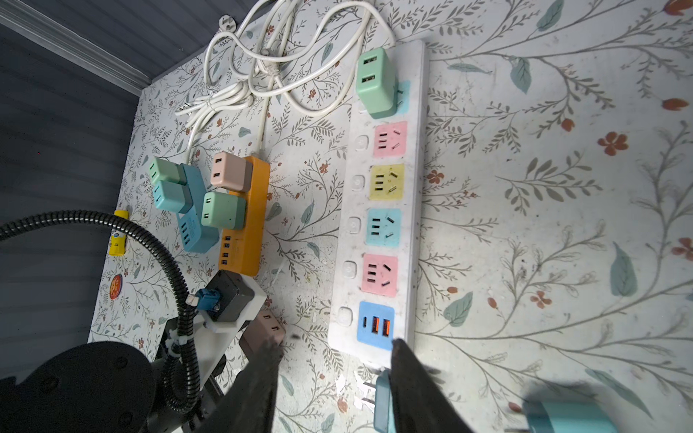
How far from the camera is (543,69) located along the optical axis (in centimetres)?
22.6

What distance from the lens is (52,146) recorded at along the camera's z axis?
52.8cm

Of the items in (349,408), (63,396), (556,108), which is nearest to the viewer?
(63,396)

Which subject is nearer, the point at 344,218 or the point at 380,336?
the point at 380,336

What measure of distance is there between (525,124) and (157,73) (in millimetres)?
877

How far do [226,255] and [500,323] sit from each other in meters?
0.32

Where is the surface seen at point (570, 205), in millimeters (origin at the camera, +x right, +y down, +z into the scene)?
(176, -8, 203)

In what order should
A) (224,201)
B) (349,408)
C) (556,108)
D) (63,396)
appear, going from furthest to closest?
1. (224,201)
2. (349,408)
3. (556,108)
4. (63,396)

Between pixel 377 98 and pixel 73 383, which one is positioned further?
pixel 377 98

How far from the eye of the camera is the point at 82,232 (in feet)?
1.87

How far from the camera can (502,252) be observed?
218mm

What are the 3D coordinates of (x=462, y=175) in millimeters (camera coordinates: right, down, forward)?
(111, -37, 242)

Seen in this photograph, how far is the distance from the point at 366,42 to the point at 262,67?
0.17 m

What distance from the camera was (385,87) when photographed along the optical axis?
21.9 centimetres

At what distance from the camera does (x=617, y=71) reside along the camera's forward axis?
20.3 centimetres

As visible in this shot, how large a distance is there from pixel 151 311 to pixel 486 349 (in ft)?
1.79

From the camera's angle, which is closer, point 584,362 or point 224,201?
point 584,362

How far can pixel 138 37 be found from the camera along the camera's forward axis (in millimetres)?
550

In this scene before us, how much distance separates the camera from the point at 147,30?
1.748 feet

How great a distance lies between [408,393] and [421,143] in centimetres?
21.3

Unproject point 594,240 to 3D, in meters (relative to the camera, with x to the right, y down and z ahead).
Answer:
(0.185, 0.016, 0.193)

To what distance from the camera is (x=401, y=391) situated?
0.08m

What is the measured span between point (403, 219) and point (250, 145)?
0.957 ft
